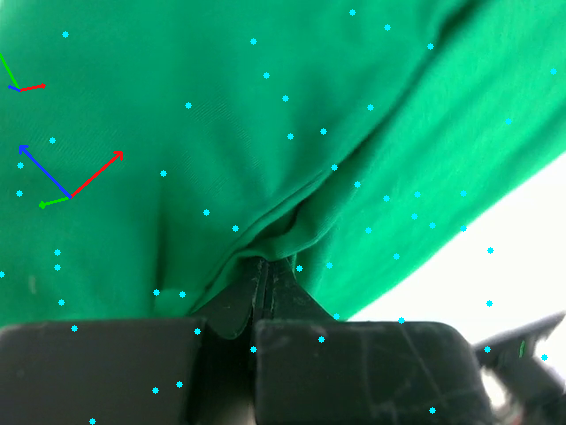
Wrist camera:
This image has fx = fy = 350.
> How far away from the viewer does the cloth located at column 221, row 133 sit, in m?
About 0.113 m.
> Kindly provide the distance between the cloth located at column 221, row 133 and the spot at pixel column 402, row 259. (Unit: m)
About 0.128 m.
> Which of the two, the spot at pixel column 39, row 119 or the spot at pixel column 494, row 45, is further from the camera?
The spot at pixel column 494, row 45.
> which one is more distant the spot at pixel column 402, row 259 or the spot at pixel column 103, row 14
The spot at pixel column 402, row 259.
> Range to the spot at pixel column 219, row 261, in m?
About 0.138 m.
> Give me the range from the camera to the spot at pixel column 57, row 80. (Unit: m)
About 0.091 m.
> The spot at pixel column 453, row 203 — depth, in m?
About 0.179 m.
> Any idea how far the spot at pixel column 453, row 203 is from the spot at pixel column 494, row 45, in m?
About 0.076 m.
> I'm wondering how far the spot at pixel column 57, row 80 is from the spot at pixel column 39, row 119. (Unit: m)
About 0.012 m.
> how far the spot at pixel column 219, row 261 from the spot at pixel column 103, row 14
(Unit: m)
About 0.088 m.
